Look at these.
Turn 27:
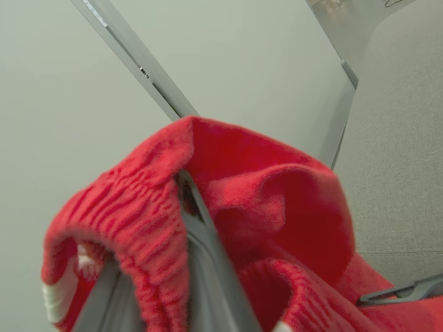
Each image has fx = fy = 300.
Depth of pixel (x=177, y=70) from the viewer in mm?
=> 768 millimetres.
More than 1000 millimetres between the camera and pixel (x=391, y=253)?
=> No.
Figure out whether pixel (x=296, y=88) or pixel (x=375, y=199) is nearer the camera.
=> Pixel (x=375, y=199).
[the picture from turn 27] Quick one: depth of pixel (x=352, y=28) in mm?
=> 2506 millimetres.
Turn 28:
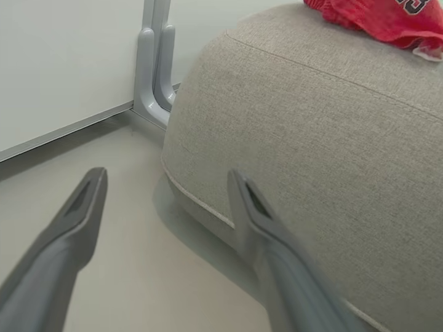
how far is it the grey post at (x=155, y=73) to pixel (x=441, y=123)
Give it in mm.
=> 542 millimetres.
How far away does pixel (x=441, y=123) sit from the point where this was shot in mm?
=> 285 millimetres.
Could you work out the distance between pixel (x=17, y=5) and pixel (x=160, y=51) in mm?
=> 330 millimetres.
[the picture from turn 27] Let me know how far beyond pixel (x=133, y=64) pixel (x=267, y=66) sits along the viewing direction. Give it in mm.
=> 382 millimetres.
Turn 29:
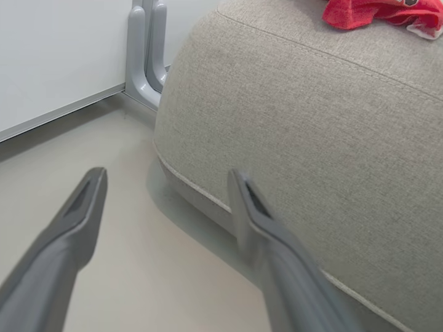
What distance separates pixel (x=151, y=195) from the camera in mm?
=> 528 millimetres.
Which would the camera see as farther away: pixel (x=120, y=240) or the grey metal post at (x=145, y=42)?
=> The grey metal post at (x=145, y=42).
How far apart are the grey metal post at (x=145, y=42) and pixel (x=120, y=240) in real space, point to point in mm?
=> 428 millimetres.
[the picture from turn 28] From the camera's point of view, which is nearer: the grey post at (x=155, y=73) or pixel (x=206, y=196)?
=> Pixel (x=206, y=196).
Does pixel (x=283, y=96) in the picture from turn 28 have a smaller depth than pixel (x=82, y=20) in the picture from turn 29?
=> Yes.
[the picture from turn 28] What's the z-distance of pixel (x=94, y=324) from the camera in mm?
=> 361 millimetres.
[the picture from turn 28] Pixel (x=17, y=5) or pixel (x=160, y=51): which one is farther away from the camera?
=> Pixel (x=160, y=51).
